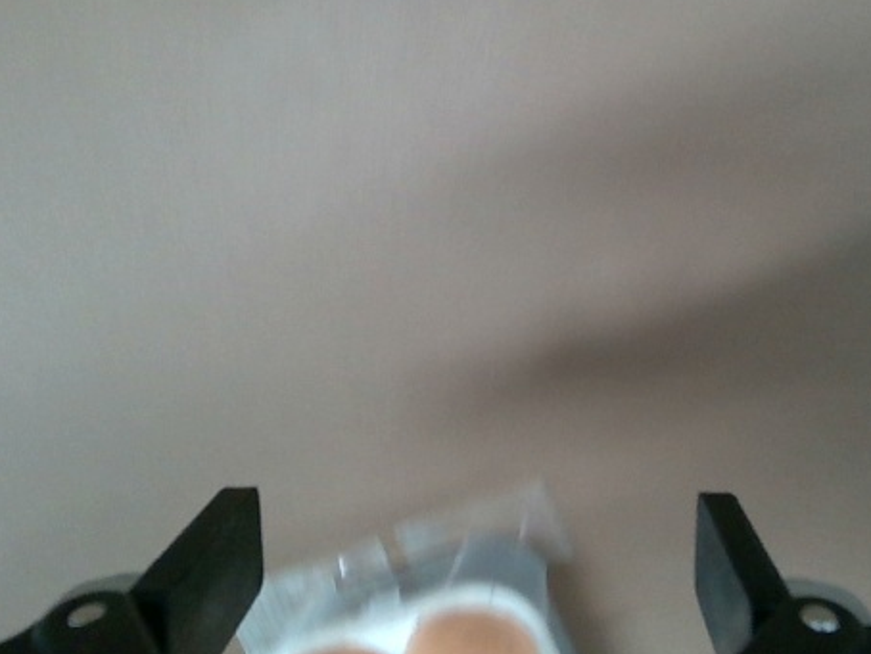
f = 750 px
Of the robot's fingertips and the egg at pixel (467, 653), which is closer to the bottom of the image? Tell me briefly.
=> The egg at pixel (467, 653) is closer to the bottom edge than the robot's fingertips.
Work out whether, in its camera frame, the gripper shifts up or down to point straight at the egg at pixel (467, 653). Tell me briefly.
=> Down.
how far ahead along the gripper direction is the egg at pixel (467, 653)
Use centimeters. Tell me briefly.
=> About 4.8 cm along the axis.
